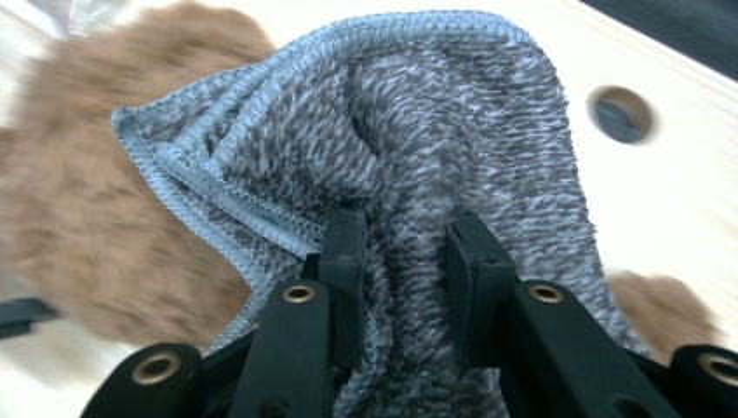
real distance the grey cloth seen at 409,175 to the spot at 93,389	8.2 inches
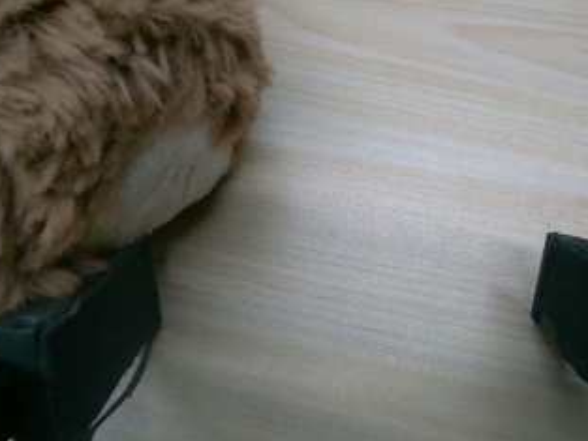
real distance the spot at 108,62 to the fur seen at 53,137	0.6 inches
